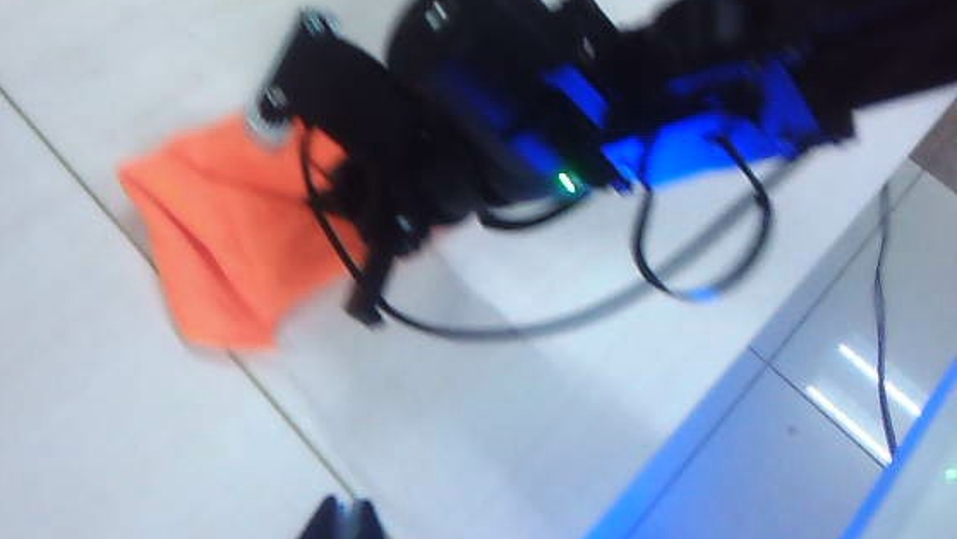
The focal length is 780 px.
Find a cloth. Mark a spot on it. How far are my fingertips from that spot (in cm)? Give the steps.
Where the fingertips would meet: pixel (346, 511), depth ~ 9.5 cm
Cloth: pixel (242, 253), depth ~ 44.3 cm
Forward = object depth - fingertip depth = 44.3 - 9.5 = 34.8 cm
Right of the fingertips ~ -9.3 cm
Down from the fingertips ~ -0.7 cm
Straight-line distance = sqrt(forward**2 + right**2 + down**2) = sqrt(34.8**2 + (-9.3)**2 + (-0.7)**2) = 36.0 cm
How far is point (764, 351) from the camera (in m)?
1.348
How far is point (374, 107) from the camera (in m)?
0.368
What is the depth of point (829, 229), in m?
0.528
